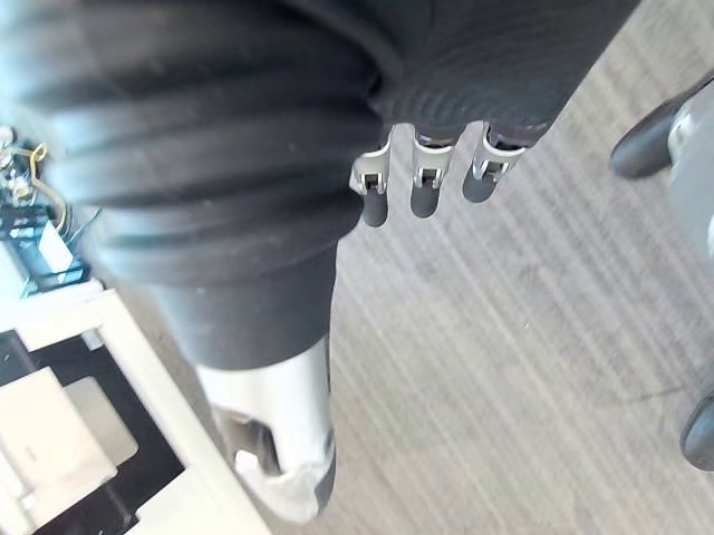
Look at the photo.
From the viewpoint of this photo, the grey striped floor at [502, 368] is 64.3 cm away.
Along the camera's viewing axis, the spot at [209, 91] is 4.8 cm out.
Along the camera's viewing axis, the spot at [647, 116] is 44.5 cm out.
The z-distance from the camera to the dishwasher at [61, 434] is 80.0 cm.
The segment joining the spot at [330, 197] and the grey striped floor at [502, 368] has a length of 67.7 cm.
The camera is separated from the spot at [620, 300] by 52.5 cm.
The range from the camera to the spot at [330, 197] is 6.3 cm.
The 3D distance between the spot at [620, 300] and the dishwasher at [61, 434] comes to 120.1 cm.
